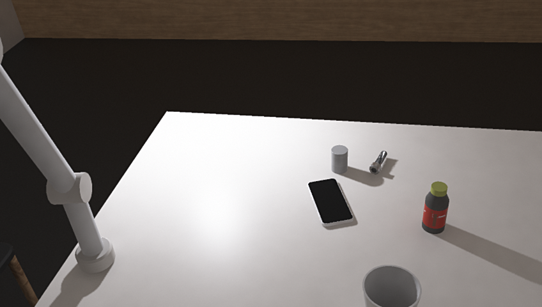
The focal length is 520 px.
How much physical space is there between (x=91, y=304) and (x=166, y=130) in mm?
570

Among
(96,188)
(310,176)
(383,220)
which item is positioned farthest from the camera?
(96,188)

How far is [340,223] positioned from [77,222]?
0.512 meters

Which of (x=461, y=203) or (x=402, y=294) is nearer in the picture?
(x=402, y=294)

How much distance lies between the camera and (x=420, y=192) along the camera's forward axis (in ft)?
3.722

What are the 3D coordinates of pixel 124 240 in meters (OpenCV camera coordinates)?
(-0.305, 0.180, 1.080)

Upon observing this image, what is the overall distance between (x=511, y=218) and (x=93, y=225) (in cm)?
82.2

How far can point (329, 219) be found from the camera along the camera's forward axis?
3.532 ft

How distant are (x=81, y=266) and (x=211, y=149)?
44.5cm

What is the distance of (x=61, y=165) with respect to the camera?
2.809ft

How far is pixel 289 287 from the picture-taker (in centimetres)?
95.2

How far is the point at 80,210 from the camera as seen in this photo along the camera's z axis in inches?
36.85

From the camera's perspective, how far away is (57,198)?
0.905 m

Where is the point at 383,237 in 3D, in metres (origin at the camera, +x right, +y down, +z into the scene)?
(0.225, 0.167, 1.035)

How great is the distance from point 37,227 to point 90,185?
152.7cm

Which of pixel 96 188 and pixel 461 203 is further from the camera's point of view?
pixel 96 188

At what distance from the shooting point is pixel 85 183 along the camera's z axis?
923 mm

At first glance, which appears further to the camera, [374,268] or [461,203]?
[461,203]

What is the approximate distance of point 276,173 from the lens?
122.5 cm

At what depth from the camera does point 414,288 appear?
826 mm

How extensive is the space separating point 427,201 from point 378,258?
0.146 metres

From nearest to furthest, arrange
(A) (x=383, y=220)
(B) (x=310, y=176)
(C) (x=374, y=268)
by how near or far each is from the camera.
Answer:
(C) (x=374, y=268) < (A) (x=383, y=220) < (B) (x=310, y=176)

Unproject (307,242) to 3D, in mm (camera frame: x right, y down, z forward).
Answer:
(73, 178, 1038)
